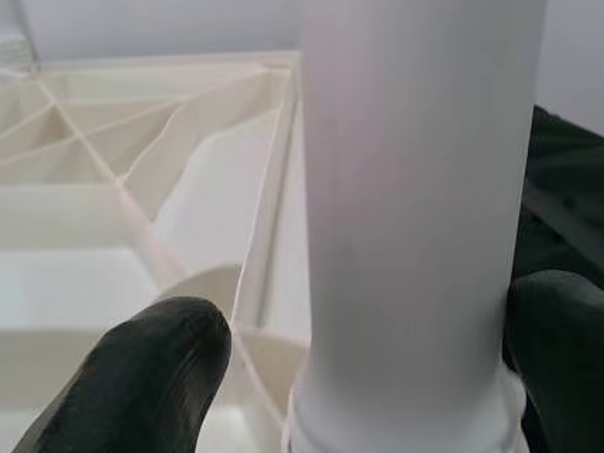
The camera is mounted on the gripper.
[request] Figure out whether the point at (44,4) or the point at (328,195) is nearer the camera.
[reply] point at (328,195)
[request] How far away does the point at (438,51) sit from the point where this was shot? [millimetres] A rough figure will do.
[reply] 72
[request] Find the distance between the point at (44,4) and the point at (367,179). [millimetres] A rough figure will do.
[reply] 519
[request] Next, the distance between the point at (378,349) and the point at (328,195). [millimetres] A rough figure will do.
[reply] 26
[request] Estimate the camera's range to the point at (378,349). [millimetres] A rough figure will do.
[reply] 88
[request] Let me know the depth of the point at (126,378). [millimetres] A rough figure will do.
[reply] 68
